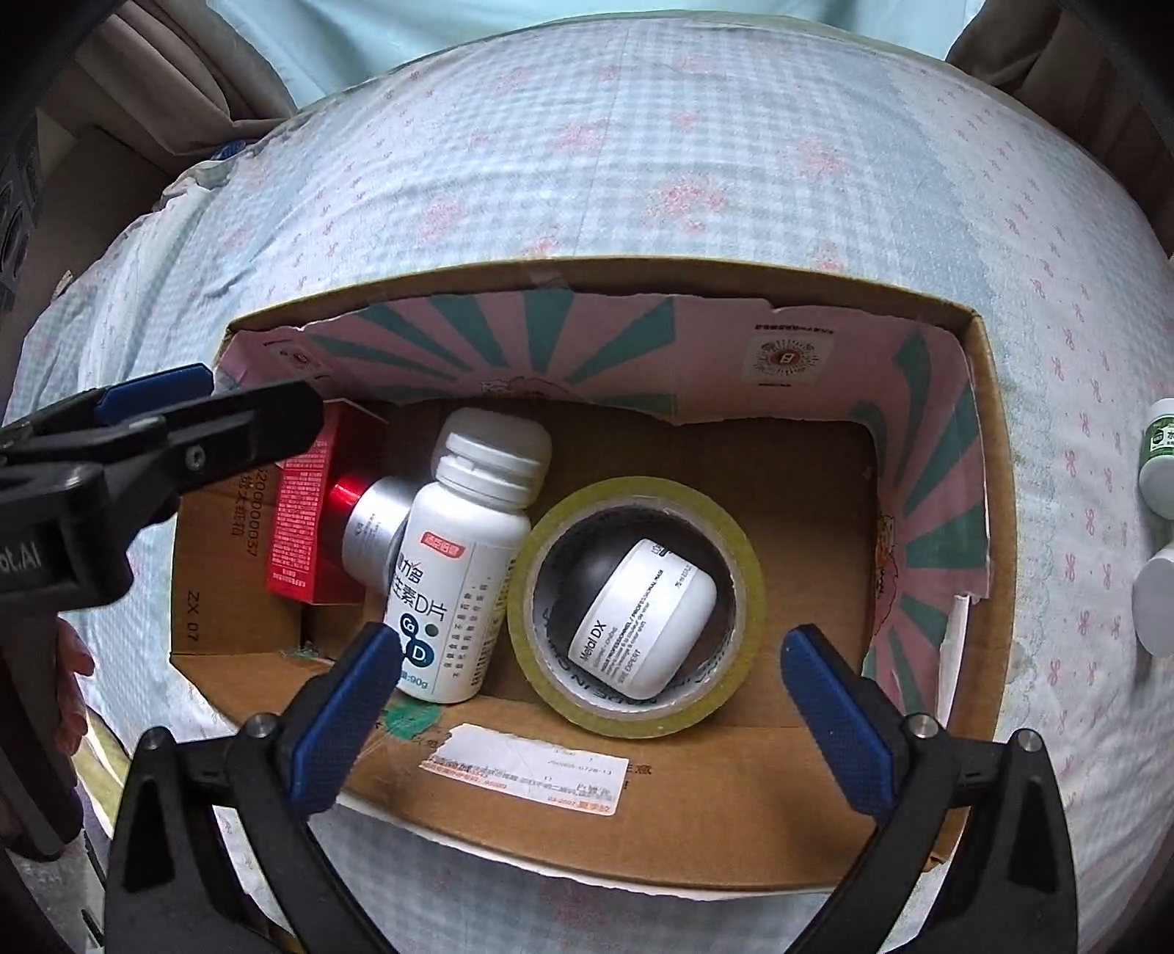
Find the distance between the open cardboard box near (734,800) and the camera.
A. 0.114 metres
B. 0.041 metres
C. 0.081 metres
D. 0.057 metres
A
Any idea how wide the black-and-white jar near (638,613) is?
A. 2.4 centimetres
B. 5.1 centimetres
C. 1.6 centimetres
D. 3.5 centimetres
B
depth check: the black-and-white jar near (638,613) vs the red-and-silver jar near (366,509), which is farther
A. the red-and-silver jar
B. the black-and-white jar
A
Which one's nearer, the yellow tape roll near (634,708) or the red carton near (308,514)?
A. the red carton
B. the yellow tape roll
B
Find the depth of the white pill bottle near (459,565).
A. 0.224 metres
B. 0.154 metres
B
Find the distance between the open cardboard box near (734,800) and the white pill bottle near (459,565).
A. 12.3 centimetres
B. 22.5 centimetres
A
